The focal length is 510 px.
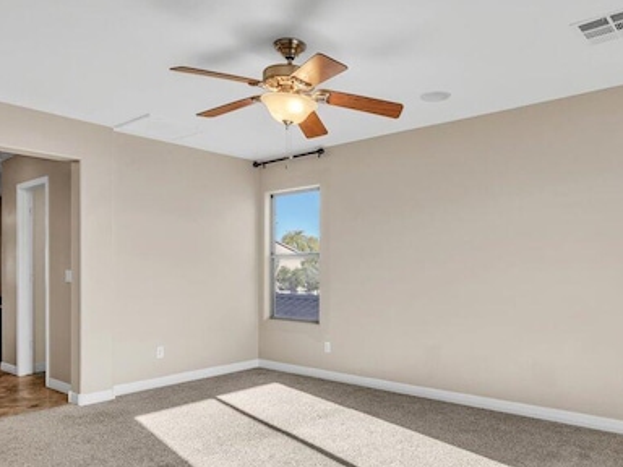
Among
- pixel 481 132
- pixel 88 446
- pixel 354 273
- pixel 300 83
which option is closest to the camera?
pixel 300 83

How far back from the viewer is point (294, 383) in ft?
17.8

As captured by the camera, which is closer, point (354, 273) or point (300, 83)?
point (300, 83)

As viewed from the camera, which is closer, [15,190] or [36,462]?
[36,462]

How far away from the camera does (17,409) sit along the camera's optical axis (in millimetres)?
4694

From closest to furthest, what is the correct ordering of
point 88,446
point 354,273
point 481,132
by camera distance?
point 88,446 < point 481,132 < point 354,273

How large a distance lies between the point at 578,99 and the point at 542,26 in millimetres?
1313

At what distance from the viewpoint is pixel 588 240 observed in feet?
12.4

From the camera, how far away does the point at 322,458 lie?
327cm

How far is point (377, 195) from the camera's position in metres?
5.31

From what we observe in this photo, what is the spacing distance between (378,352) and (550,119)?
2.77 m

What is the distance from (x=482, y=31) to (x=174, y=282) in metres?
4.09

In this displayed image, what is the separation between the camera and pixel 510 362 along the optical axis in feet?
13.7

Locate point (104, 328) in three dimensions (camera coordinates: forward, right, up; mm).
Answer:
(5033, -1954, -916)

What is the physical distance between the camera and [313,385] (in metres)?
5.33

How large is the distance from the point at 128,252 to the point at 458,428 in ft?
11.8

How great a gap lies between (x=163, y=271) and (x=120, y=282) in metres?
0.47

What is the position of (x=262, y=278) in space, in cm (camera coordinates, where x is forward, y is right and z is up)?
(651, -61, -57)

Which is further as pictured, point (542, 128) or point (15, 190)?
point (15, 190)

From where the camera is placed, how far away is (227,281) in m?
6.20

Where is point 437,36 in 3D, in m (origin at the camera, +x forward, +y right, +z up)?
(3.04, 0.76, 1.17)

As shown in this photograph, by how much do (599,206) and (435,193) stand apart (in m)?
1.49

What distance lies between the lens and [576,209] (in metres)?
3.87
